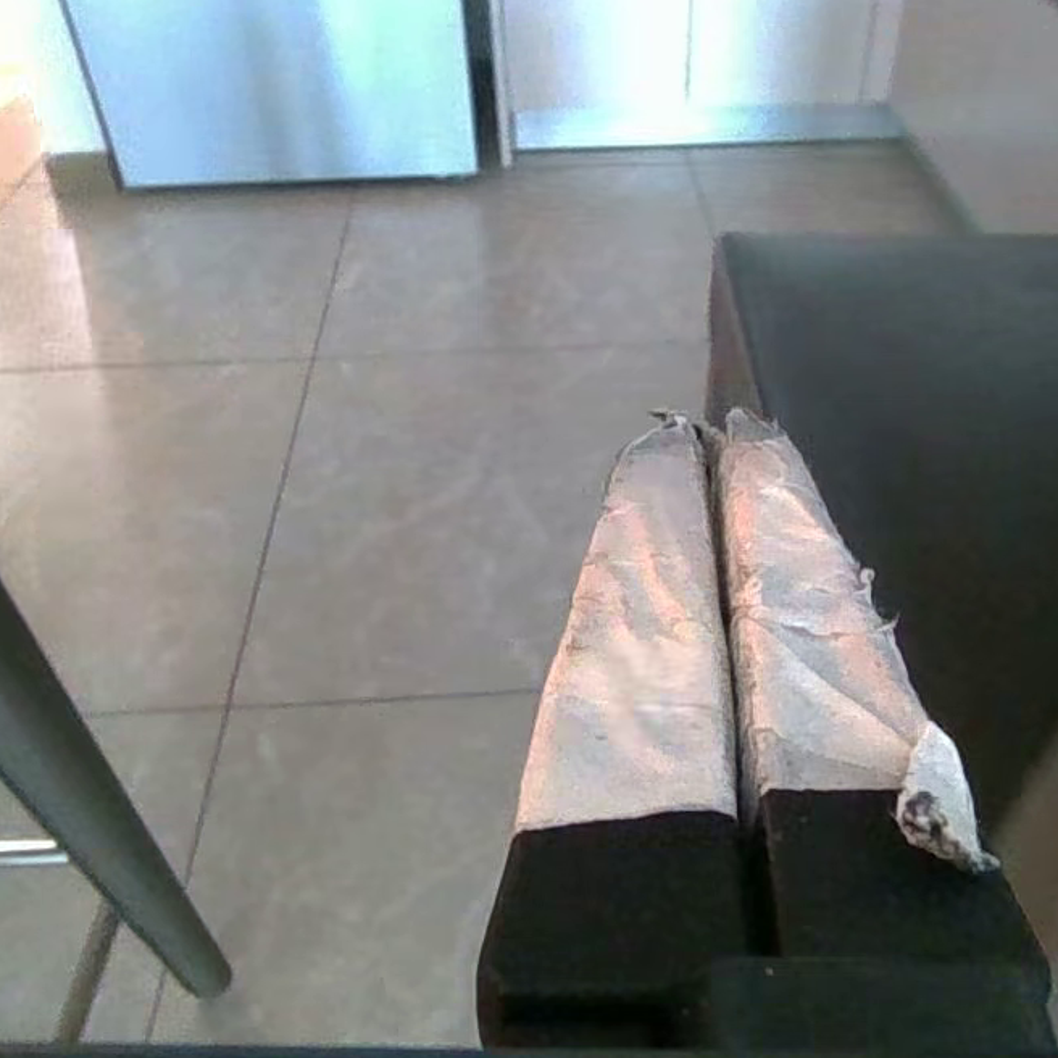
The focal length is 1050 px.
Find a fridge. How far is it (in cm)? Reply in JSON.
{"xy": [271, 42], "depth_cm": 162.9}
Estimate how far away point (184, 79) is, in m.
1.655
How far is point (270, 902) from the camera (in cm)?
83.1
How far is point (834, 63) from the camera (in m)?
1.818
